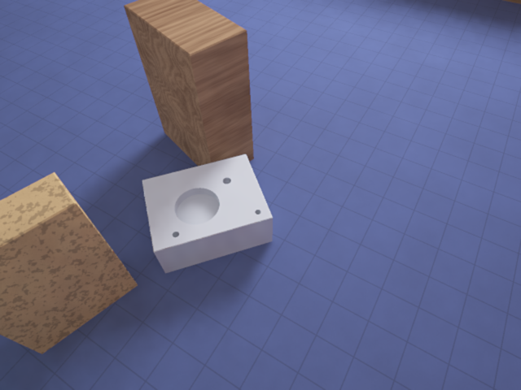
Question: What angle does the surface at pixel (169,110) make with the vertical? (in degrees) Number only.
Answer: 0

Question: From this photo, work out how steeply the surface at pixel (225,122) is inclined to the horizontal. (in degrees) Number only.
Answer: 90

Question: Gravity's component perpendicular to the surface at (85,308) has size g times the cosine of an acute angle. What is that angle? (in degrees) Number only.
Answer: 90

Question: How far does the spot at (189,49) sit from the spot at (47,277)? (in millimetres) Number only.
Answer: 168

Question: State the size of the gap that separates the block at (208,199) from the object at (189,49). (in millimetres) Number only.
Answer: 6

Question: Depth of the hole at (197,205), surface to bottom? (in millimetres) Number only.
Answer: 8

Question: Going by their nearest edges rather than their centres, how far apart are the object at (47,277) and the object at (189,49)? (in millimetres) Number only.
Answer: 108

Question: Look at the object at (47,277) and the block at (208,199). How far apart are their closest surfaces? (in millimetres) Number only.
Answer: 23

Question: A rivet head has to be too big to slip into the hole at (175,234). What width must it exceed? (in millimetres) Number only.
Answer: 5

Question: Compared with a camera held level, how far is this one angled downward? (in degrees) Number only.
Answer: 53

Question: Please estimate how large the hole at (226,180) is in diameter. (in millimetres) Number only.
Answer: 7

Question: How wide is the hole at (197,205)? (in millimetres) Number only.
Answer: 36

